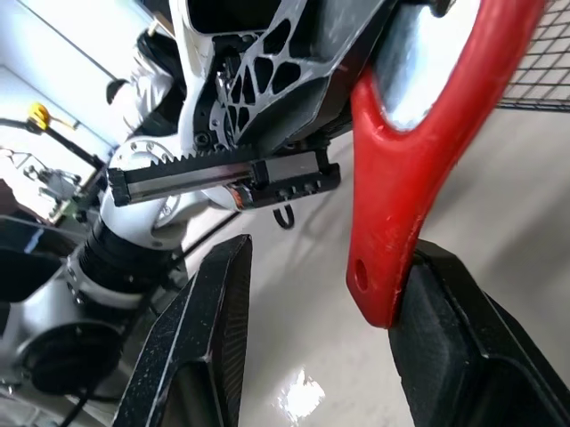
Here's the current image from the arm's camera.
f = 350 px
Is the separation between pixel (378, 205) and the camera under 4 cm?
no
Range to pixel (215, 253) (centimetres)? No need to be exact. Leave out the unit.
8
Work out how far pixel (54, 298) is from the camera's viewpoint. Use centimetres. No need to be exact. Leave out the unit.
26
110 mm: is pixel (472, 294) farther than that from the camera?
no
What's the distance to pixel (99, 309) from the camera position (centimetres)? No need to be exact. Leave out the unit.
26
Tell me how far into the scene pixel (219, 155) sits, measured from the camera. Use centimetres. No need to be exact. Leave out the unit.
10
